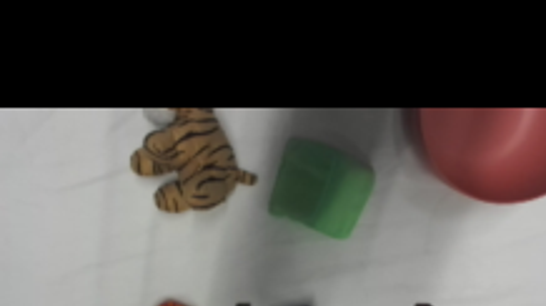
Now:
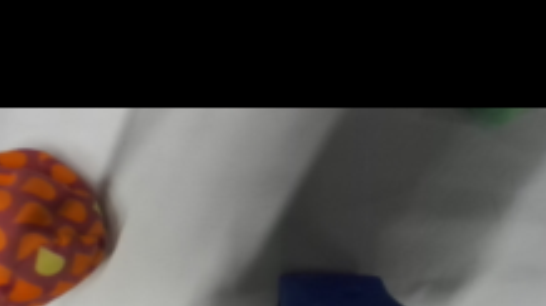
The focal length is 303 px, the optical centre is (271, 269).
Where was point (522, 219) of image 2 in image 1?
[375, 267]
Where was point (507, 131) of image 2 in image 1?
[351, 237]
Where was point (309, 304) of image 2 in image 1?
out of view
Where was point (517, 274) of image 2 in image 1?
[385, 290]
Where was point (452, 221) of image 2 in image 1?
[344, 277]
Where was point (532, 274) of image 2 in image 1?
[392, 288]
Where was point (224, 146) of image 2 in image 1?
[236, 277]
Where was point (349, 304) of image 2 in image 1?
out of view
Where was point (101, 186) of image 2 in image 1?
out of view
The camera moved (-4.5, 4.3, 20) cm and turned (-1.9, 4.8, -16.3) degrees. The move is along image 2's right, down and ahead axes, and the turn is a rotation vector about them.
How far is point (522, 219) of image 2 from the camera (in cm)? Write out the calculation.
Same point in image 1: (375, 267)
Lens distortion: small
With the camera's turn undone = (375, 267) rotated by (1.9, -4.8, 16.3) degrees = (346, 282)
Parallax in x = 346 - 522 = -176 px
Pixels from centre = 346 - 271 = 75 px
Depth = (focal length × move right - pixels from centre × move ahead) / parallax = (303 × (-4.5) - 75 × 20) / (-176) = (-1363.5 - 1500) / (-176) = -2863.5 / (-176) = 16.3 cm
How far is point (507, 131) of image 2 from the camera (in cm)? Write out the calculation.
Same point in image 1: (351, 237)
Lens distortion: small
With the camera's turn undone = (351, 237) rotated by (1.9, -4.8, 16.3) degrees = (332, 247)
Parallax in x = 332 - 507 = -175 px
Pixels from centre = 332 - 271 = 61 px
Depth = (focal length × move right - pixels from centre × move ahead) / parallax = (303 × (-4.5) - 61 × 20) / (-175) = (-1363.5 - 1220) / (-175) = -2583.5 / (-175) = 14.8 cm
